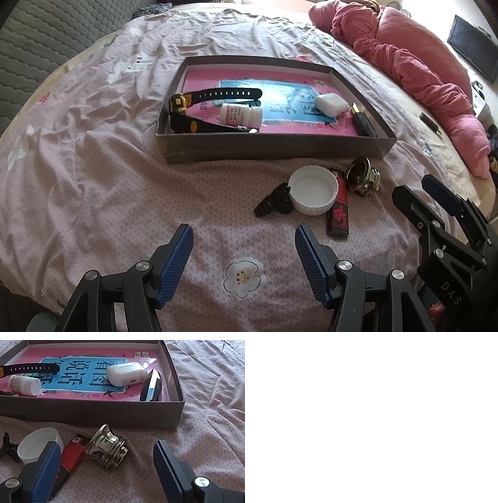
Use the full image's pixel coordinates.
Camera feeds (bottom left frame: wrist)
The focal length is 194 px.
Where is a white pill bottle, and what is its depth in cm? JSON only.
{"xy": [25, 384], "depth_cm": 25.2}
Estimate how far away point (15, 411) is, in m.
0.227
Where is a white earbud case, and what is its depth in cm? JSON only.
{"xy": [126, 373], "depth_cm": 26.9}
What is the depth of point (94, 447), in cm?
17.4
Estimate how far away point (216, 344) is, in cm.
43.9
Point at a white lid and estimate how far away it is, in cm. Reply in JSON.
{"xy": [38, 445], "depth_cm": 18.9}
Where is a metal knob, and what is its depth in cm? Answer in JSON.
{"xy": [109, 447], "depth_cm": 17.4}
